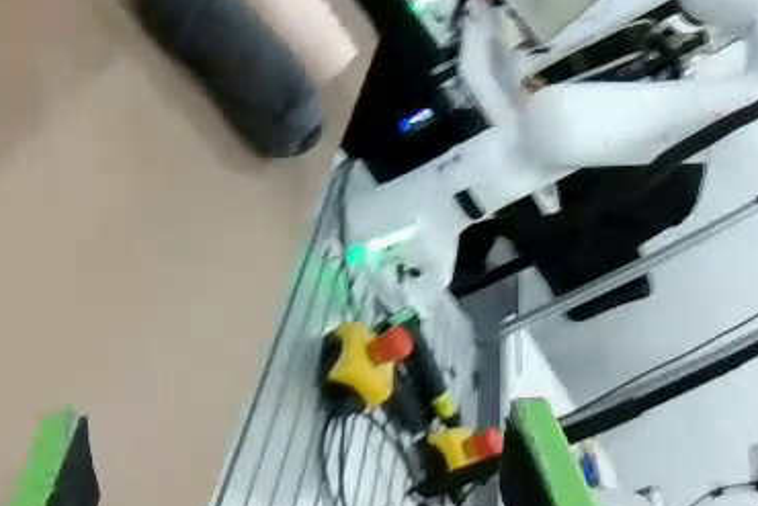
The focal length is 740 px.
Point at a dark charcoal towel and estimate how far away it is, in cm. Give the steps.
Location: (199, 17)
Endpoints: (201, 81), (265, 24)
Apparent size = √((265 - 201)² + (81 - 24)²) = 86 px
True size ≈ 7.5 cm
Depth = focal length · true size / apparent size = 740 · 7.5 / 86 = 64.5 cm
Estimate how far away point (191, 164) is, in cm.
58.0
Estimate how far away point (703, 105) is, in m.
0.83
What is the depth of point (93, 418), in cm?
39.3
